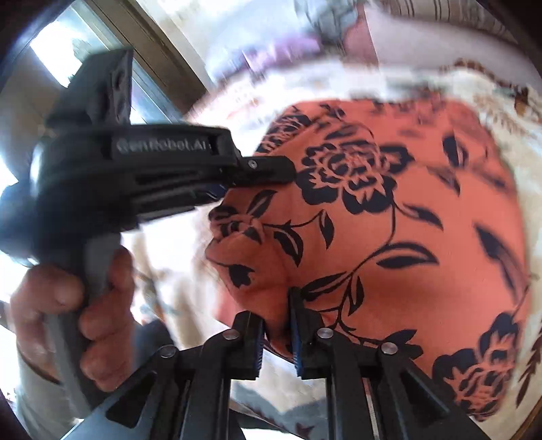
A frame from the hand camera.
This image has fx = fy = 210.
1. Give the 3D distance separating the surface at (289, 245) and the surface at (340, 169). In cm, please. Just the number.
6.4
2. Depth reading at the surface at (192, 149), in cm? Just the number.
7.2
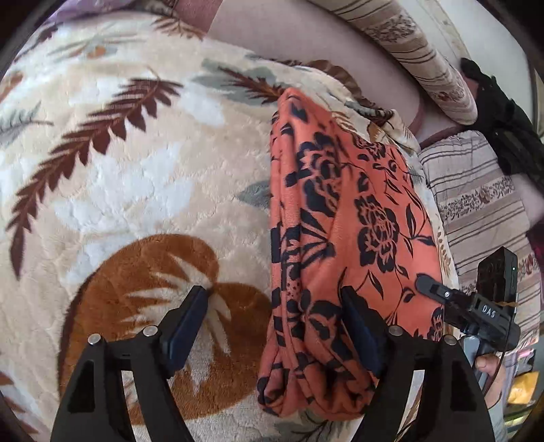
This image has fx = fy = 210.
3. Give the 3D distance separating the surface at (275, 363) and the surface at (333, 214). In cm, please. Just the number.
8.9
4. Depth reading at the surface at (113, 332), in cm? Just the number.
7.7
